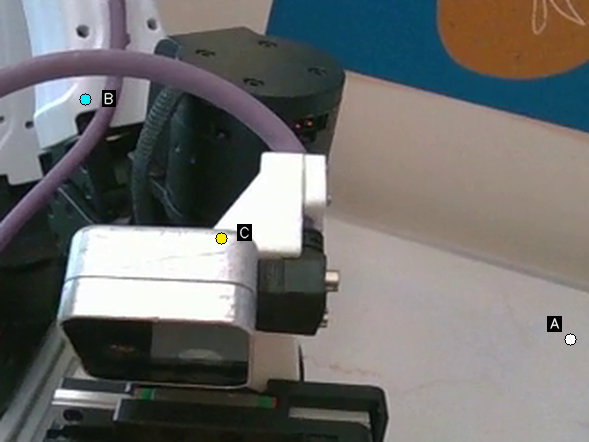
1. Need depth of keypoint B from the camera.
The camera sees keypoint B at a depth of 291 mm.
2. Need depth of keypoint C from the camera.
The z-distance from the camera to keypoint C is 152 mm.
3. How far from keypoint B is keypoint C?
The actual distance between keypoint C and keypoint B is close to 166 mm.
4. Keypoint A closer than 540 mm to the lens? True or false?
False
